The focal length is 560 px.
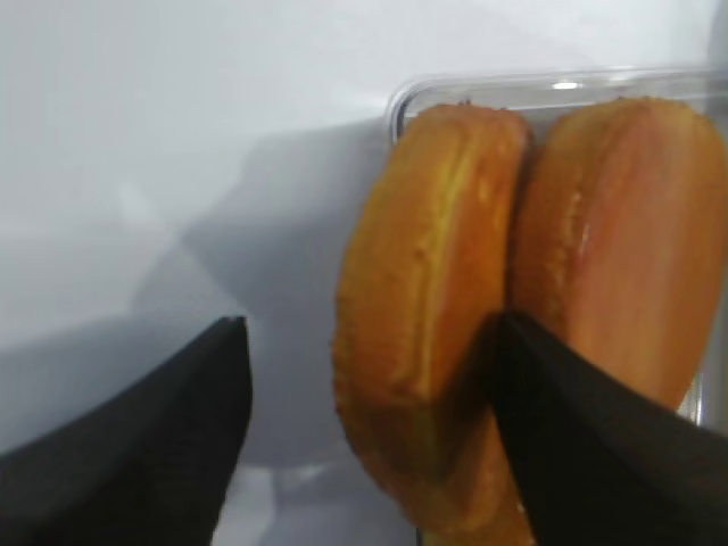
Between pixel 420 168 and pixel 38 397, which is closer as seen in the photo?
pixel 420 168

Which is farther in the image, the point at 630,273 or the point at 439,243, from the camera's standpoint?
the point at 630,273

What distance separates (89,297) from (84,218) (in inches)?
0.91

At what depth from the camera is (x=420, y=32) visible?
6.37 inches

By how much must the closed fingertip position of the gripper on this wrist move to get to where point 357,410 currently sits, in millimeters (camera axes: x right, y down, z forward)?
(-2, 0, -25)

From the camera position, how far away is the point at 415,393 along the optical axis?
0.302 feet

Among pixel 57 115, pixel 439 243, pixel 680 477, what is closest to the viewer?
pixel 680 477

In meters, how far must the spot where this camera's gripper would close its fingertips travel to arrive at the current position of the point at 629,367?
0.057

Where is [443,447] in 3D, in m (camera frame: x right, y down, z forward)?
(0.014, 0.036, 0.099)

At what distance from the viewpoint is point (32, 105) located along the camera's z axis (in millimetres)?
151

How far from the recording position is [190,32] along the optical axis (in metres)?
0.153

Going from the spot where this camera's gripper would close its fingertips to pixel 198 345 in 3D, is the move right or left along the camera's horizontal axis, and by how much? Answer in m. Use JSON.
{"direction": "left", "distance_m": 0.032}

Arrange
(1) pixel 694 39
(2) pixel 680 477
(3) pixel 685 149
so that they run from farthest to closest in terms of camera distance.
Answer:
(1) pixel 694 39, (3) pixel 685 149, (2) pixel 680 477

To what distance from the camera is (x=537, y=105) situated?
171 millimetres

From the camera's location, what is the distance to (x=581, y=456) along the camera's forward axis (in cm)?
7.8

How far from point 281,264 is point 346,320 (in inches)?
3.10

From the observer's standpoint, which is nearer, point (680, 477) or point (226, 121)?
point (680, 477)

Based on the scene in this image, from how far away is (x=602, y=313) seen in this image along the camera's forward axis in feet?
0.364

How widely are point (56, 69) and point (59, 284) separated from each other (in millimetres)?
59

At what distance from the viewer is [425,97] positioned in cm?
16.5

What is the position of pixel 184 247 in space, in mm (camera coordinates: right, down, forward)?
(-53, 0, 164)

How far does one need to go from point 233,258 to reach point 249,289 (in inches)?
0.42

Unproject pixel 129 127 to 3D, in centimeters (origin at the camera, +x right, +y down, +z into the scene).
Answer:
(-6.6, -3.3, 15.6)

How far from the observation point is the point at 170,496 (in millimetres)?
78

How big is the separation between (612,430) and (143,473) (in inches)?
2.35

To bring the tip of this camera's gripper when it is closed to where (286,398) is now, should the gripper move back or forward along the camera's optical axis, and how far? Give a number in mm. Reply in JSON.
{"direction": "forward", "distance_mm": 58}

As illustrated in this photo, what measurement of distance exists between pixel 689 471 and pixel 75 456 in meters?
0.070
